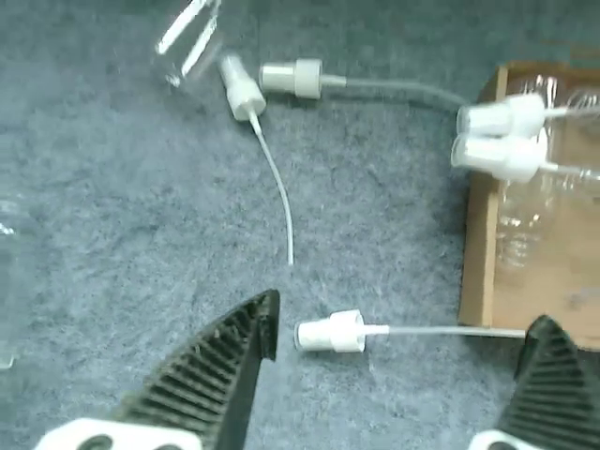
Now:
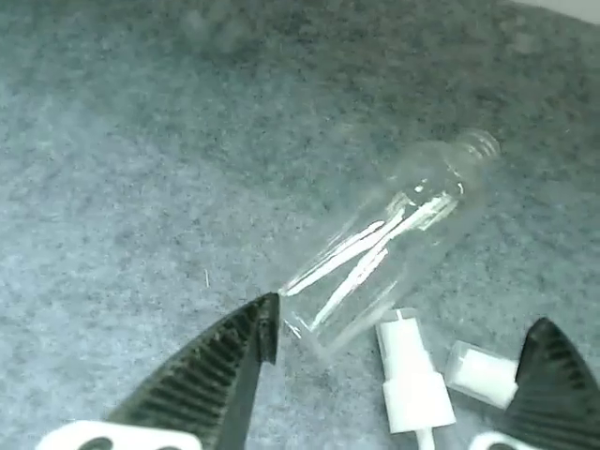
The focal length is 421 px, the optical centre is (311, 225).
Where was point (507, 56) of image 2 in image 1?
out of view
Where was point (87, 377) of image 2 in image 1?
[76, 151]
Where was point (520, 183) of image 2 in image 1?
out of view
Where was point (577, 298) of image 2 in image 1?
[338, 41]
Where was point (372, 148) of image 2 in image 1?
out of view
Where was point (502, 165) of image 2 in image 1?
out of view
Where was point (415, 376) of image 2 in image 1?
[245, 93]
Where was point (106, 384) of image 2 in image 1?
[88, 152]
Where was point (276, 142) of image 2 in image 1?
out of view
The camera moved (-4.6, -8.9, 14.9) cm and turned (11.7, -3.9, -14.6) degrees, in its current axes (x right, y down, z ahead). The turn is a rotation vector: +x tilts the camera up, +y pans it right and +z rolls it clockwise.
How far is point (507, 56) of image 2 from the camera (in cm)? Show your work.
Match in image 1: out of view, so can't triangulate
Depth ≈ 22.5 cm
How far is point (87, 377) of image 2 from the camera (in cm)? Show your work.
Match in image 1: (76, 151)
Lens distortion: small
With the camera's turn undone = (76, 151) rotated by (-11.7, 3.9, 14.6) degrees = (132, 188)
Disparity in y = 188 - 377 = -189 px
Pixels from centre = 188 - 225 = -37 px
Depth = (focal length × move down - pixels from centre × move ahead) / disparity = (421 × (-8.9) - (-37) × 14.9) / (-189) = (-3746.9 - (-551.3)) / (-189) = -3195.6 / (-189) = 16.9 cm
